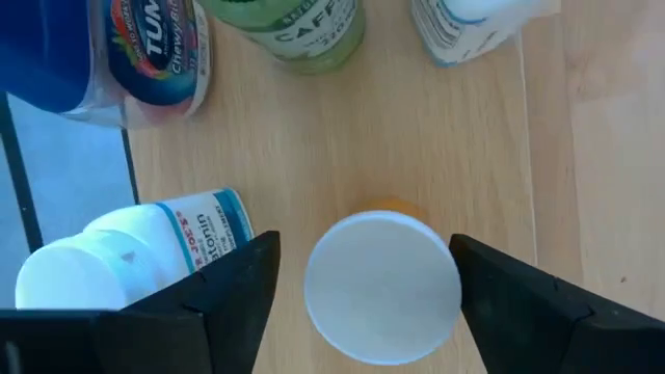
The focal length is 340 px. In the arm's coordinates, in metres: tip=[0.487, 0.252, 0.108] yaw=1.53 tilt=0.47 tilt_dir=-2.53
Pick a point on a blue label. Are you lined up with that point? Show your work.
Blue label: pixel (463, 25)
Spot straight below the gripper: (366, 248)
Gap right in the image ~ 0.031 m
Gap up in the image ~ 0.070 m
Image right, in the arm's axes = (cos(yaw), sin(yaw)) = (cos(1.53), sin(1.53)) = (0.041, 0.999)
Image up, in the arm's axes = (-sin(yaw), cos(yaw)) = (-0.999, 0.041)
Move = gap right * image right + gap up * image up = 0.031 * (0.041, 0.999) + 0.070 * (-0.999, 0.041) = (-0.069, 0.034) m
New position = tip + move = (0.487, 0.252) + (-0.069, 0.034) = (0.418, 0.286) m
Length of the move = sqrt((-0.069)**2 + 0.034**2) = 0.077 m
Lined up (within 0.02 m)? 0.077 >= 0.02, so no
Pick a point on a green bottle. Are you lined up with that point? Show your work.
Green bottle: pixel (296, 30)
Spot straight below the gripper: (366, 248)
Gap right in the image ~ -0.020 m
Gap up in the image ~ 0.070 m
Image right, in the arm's axes = (cos(yaw), sin(yaw)) = (cos(1.53), sin(1.53)) = (0.041, 0.999)
Image up, in the arm's axes = (-sin(yaw), cos(yaw)) = (-0.999, 0.041)
Move = gap right * image right + gap up * image up = -0.020 * (0.041, 0.999) + 0.070 * (-0.999, 0.041) = (-0.071, -0.017) m
New position = tip + move = (0.487, 0.252) + (-0.071, -0.017) = (0.416, 0.235) m
Length of the move = sqrt((-0.071)**2 + (-0.017)**2) = 0.073 m
Lined up (within 0.02 m)? 0.073 >= 0.02, so no
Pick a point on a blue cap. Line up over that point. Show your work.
Blue cap: pixel (44, 50)
Spot straight below the gripper: (366, 248)
Gap right in the image ~ -0.086 m
Gap up in the image ~ 0.060 m
Image right, in the arm's axes = (cos(yaw), sin(yaw)) = (cos(1.53), sin(1.53)) = (0.041, 0.999)
Image up, in the arm's axes = (-sin(yaw), cos(yaw)) = (-0.999, 0.041)
Move = gap right * image right + gap up * image up = -0.086 * (0.041, 0.999) + 0.060 * (-0.999, 0.041) = (-0.063, -0.083) m
New position = tip + move = (0.487, 0.252) + (-0.063, -0.083) = (0.424, 0.169) m
Length of the move = sqrt((-0.063)**2 + (-0.083)**2) = 0.104 m
Lined up already (within 0.02 m)? 0.104 >= 0.02, so no
